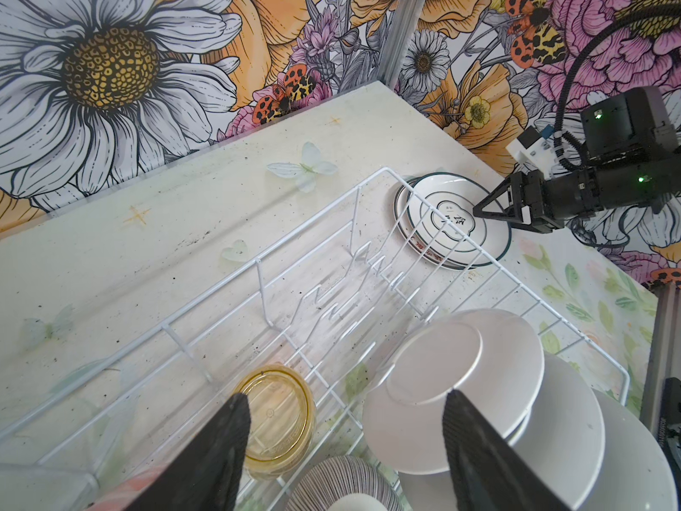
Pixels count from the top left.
1. Which is further off, the amber tumbler seen at (278,420) or the upturned ribbed bowl seen at (344,482)?
the amber tumbler
2. Could you estimate how far the point at (271,427) is from the camera (millimeters)?
296 millimetres
3. Determine the distance from the point at (437,464) to the point at (571,374). Report lengths in millimeters.
136 millimetres
4. Which has more distance from the camera: the point at (571,374) or the point at (245,77)?
the point at (245,77)
5. Camera-to-point at (599,458) range (millimeters)?
185 millimetres
6. In this picture, how far from the camera is the point at (437,464) (millimeters)?
199 millimetres
7. Depth-wise, which is further back, the point at (341,337) or the point at (356,249)?
the point at (356,249)
8. Report the point-to-point distance between the point at (341,337) and the amber tumbler seen at (278,420). Report lengths in millimeters.
105 millimetres
